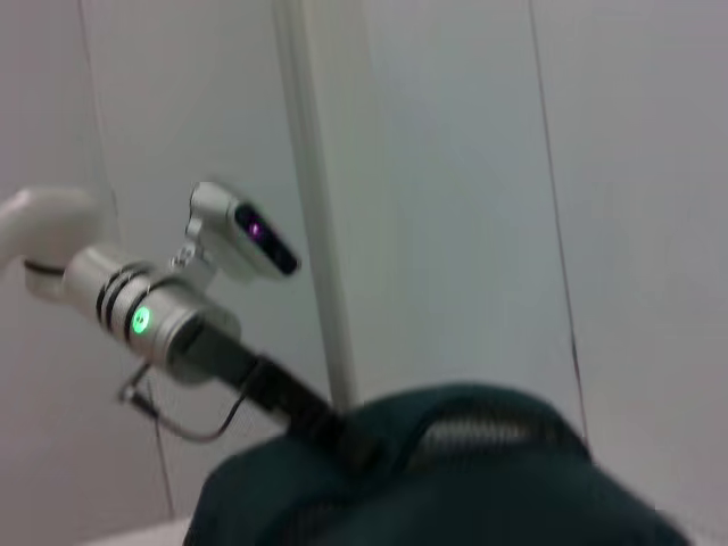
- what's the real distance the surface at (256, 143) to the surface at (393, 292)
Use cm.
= 56.2
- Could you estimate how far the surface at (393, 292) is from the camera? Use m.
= 1.099
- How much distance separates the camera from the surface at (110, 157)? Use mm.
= 1429
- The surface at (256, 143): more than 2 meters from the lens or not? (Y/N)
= N.
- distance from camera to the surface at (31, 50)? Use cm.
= 139.2
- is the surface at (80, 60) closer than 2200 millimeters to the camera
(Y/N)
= Y.
